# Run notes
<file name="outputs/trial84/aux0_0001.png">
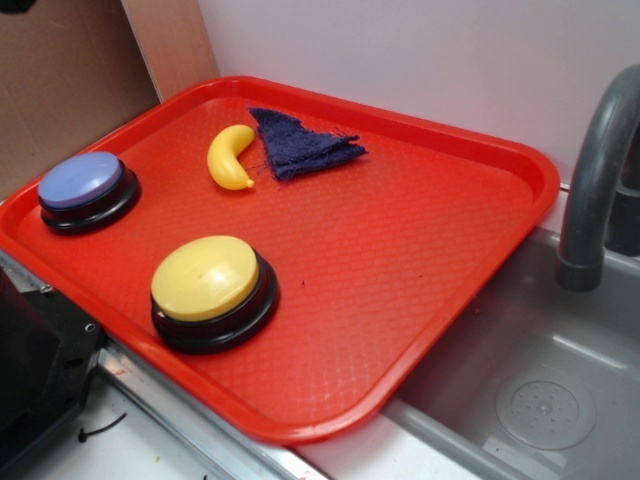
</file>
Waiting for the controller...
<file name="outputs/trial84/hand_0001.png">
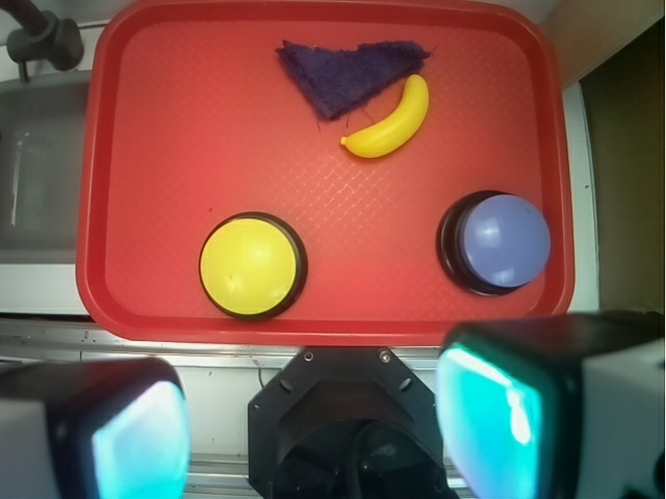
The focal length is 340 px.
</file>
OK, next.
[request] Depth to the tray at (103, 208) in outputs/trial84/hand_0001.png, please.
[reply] ~27.4 centimeters.
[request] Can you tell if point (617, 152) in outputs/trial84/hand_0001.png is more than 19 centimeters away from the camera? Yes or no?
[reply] Yes.
